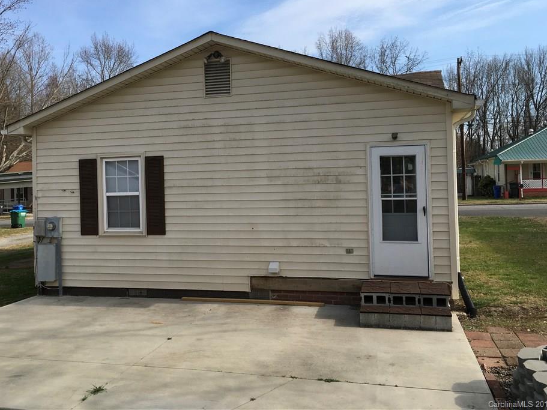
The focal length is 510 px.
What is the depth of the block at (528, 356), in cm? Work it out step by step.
Edges: (517, 358), (541, 350)
Physical span ≈ 25.0 cm
Span in pixels = √((541 − 517)² + (358 − 350)²) = 25 px
Depth = focal length × physical span / span in pixels = 510 × 25.0 / 25 = 510.0 cm
